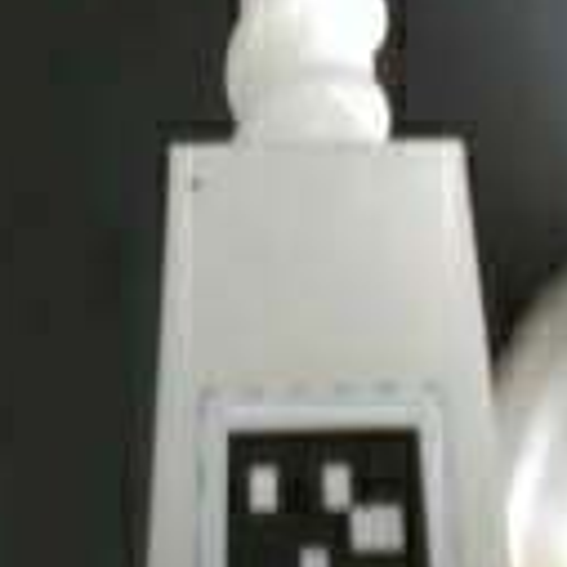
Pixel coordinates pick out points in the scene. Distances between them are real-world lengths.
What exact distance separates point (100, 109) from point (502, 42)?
11.3 centimetres

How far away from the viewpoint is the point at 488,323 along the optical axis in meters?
0.202

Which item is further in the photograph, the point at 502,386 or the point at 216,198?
the point at 502,386

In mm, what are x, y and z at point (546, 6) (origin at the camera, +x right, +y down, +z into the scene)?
(74, -44, 201)

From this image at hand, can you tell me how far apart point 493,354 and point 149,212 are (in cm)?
10.0

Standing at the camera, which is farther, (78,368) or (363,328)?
(78,368)

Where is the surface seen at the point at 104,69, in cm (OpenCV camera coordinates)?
(-4.9, -3.3, 19.4)

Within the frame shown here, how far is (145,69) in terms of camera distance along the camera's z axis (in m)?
0.195

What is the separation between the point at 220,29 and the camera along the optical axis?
7.72 inches

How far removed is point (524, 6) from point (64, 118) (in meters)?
0.130

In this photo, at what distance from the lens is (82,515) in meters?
0.197

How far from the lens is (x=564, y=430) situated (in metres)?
0.191

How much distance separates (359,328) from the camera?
8.1 centimetres

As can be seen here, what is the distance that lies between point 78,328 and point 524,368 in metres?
0.124

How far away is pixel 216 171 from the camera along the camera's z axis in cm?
8.7

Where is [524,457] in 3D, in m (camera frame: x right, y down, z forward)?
(0.064, 0.026, 0.189)

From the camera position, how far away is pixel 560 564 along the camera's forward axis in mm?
190

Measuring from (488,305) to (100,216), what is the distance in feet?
0.362

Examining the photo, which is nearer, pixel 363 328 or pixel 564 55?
pixel 363 328

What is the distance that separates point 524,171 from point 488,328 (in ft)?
0.088

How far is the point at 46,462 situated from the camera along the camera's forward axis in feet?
0.642
